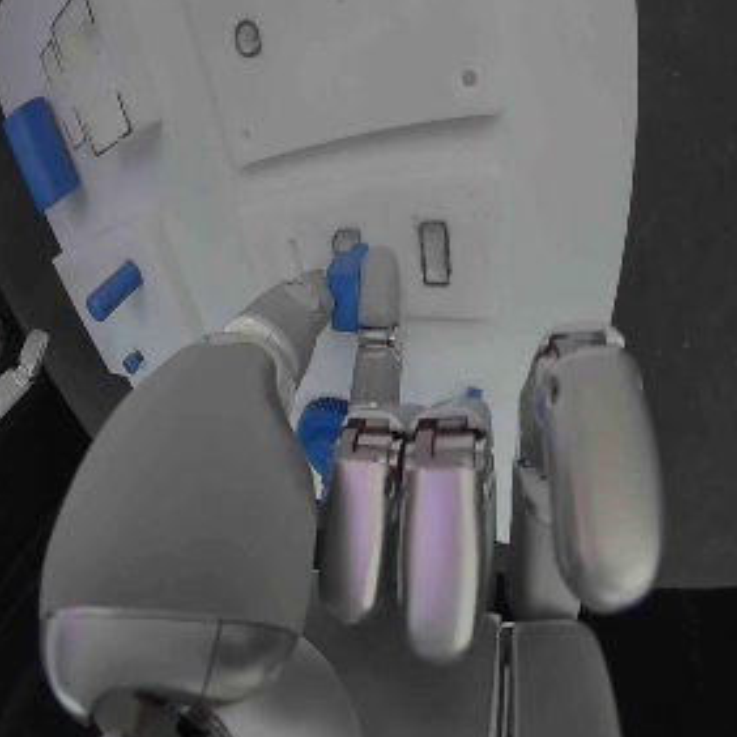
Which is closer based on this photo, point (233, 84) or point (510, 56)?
point (510, 56)

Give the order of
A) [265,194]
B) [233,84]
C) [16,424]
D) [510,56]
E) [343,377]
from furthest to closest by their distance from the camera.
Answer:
[16,424], [343,377], [265,194], [233,84], [510,56]

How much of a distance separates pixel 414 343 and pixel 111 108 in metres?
0.175

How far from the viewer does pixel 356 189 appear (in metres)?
0.132

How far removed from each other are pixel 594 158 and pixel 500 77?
0.041 metres

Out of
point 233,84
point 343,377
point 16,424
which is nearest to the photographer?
point 233,84

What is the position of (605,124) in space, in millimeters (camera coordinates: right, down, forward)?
(83, -65, 99)

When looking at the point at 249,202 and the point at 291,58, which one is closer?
the point at 291,58

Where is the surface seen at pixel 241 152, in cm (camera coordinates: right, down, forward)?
(-5.2, -7.4, 13.5)

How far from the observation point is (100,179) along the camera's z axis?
17.0cm

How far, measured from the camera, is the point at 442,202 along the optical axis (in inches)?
4.94

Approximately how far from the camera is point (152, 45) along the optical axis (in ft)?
0.394

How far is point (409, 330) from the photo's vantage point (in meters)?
0.169

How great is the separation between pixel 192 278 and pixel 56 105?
13.6 centimetres

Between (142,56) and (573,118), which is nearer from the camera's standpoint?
(573,118)

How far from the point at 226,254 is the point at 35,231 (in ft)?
0.755

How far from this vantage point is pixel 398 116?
113 millimetres

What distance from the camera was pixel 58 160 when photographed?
154 mm

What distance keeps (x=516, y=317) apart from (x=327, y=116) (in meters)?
0.100

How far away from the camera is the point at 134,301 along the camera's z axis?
20.0 cm

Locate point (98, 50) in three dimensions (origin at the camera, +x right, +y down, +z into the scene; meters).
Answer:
(-0.137, -0.137, 0.124)

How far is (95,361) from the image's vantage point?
297 millimetres

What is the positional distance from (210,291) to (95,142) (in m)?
0.095
